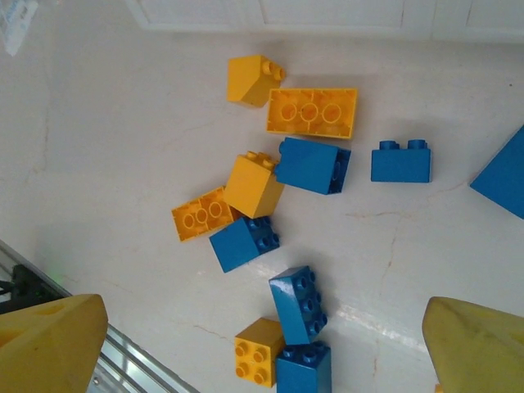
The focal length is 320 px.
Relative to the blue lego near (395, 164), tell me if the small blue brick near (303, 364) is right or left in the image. Left
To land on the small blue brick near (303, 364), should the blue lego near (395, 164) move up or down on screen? Down
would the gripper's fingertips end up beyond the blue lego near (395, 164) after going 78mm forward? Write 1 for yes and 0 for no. 0
